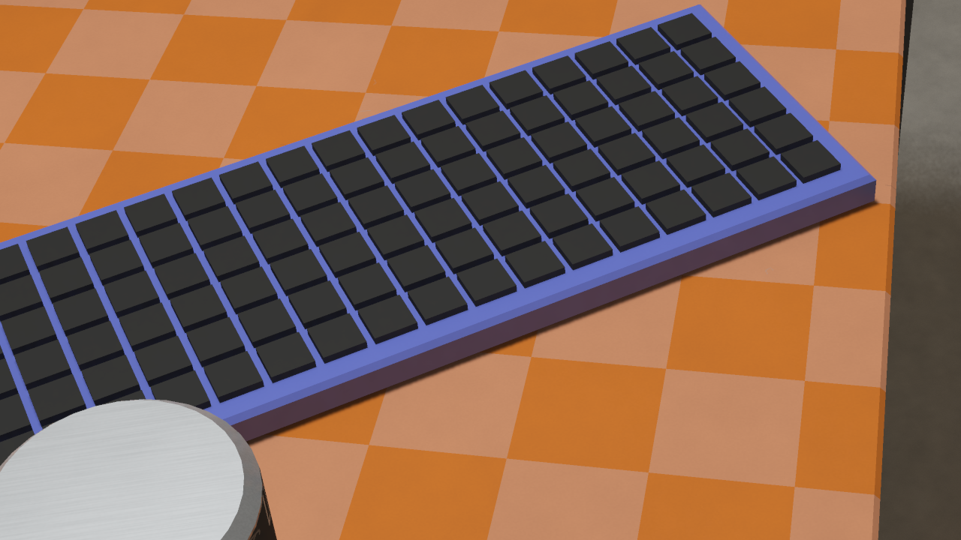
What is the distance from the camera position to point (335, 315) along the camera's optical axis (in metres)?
0.648

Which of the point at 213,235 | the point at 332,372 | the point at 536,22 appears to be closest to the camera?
the point at 332,372

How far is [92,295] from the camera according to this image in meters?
0.663

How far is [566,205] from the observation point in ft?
2.228

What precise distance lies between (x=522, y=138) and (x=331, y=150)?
0.241ft

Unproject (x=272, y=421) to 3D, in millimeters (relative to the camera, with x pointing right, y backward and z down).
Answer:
(-70, -626, 51)

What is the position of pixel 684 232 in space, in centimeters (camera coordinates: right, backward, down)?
(7.3, -66.8, -1.3)

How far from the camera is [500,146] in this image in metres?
0.707

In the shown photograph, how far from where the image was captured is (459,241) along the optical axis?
66.9 centimetres

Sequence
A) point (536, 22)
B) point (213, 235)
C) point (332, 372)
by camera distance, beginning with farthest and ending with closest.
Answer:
point (536, 22), point (213, 235), point (332, 372)

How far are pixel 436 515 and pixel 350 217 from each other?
13.8 cm

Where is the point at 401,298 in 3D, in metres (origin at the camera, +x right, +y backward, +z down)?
(-0.028, -0.650, 0.010)

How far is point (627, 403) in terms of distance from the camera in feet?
2.061

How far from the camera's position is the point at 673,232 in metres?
0.668

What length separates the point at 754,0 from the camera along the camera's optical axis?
2.600ft

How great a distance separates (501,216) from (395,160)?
0.170 feet

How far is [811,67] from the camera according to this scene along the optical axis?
29.75 inches

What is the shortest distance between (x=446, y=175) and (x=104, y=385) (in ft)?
0.502

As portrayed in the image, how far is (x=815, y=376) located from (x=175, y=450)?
245mm

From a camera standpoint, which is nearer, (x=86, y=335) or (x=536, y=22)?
(x=86, y=335)

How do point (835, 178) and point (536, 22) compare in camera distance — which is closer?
point (835, 178)

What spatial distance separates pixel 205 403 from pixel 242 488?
15.6 cm
